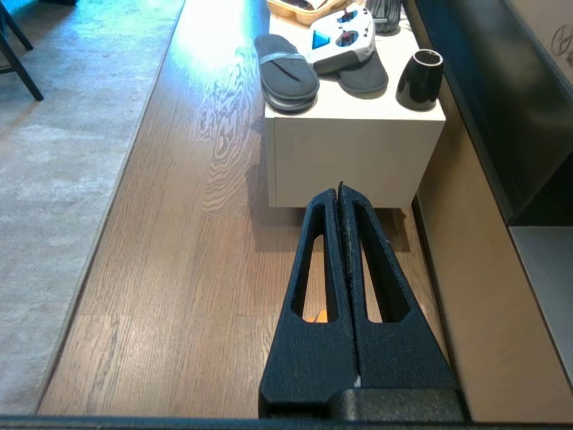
Query: The point at (x=172, y=70) is how far from the white cabinet at (x=342, y=161)? Tell me briefly.
Result: Straight line: 102.5cm.
Query: Which one is more distant from the lens: the floor at (x=185, y=250) or the white cabinet at (x=342, y=161)? Tell me briefly.
Result: I'd go with the floor.
Query: Pick the farther one: the point at (x=145, y=252) or the point at (x=129, y=160). Tell me briefly.
Result: The point at (x=129, y=160) is the farther one.
Query: From the camera, how far is the point at (x=172, y=70)? Tell me briefly.
Result: Looks like 157.5cm.
Query: Report the depth value at the point at (x=62, y=252). Tell me briefly.
Result: 105.6cm or so.
Query: What's the camera depth reading for the point at (x=282, y=169)? Tell me briefly.
Result: I'd estimate 90.4cm.
